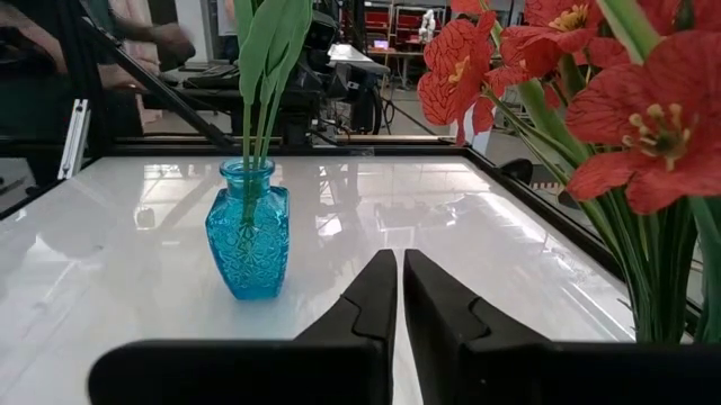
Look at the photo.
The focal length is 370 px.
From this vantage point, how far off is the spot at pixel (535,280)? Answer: The depth is 39 centimetres.
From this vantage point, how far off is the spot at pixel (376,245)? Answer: The depth is 43 centimetres.
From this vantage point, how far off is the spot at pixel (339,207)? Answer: The depth is 52 centimetres.
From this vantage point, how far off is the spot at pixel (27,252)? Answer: The depth is 37 centimetres.
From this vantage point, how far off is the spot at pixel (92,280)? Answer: The depth is 34 centimetres.
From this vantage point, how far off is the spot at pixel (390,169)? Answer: The depth is 67 centimetres.
